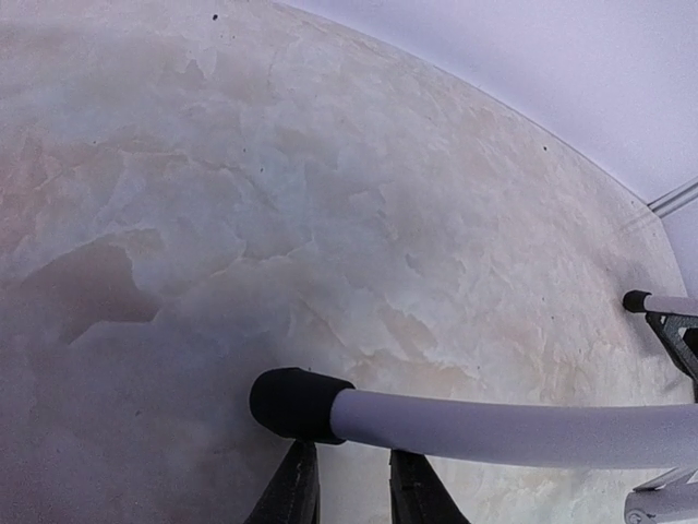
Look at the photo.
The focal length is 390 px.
Operator: How far does point 122,85 lie from the point of view of this shot? Answer in cm. No need to be exact.
Robot: 12cm
Operator: Depth to point 670,237, please. Answer in cm. No need to be exact.
Robot: 58cm
Operator: Point 574,64 vs point 284,362, which is nearer the lens?
Robot: Point 284,362
Operator: Is the separation between point 485,452 and the camera under 10cm? Write 1 for yes and 0 for no.
Robot: 1
